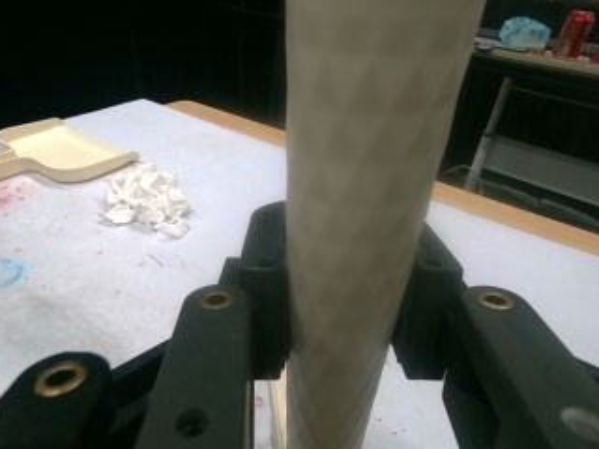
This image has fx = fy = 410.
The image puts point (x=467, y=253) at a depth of 413 mm.
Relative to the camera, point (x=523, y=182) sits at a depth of 1622 mm.
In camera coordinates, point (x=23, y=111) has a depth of 1052 mm.
